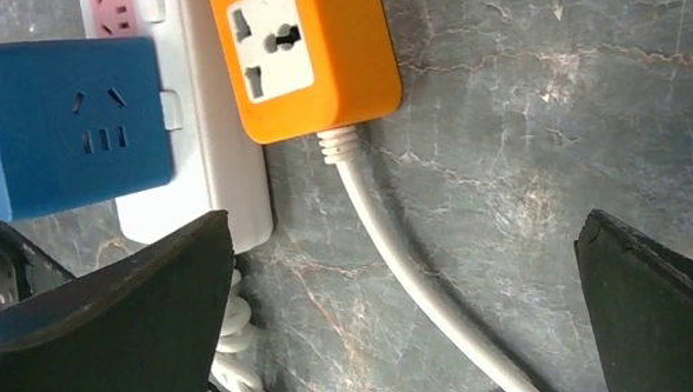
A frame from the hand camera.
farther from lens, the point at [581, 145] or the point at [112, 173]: The point at [112, 173]
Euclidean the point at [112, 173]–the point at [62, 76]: 38 mm
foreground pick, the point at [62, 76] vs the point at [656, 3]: The point at [656, 3]
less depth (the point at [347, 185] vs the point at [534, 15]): The point at [534, 15]
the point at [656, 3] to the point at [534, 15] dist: 33 mm
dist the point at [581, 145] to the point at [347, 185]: 85 mm
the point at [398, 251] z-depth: 211 mm
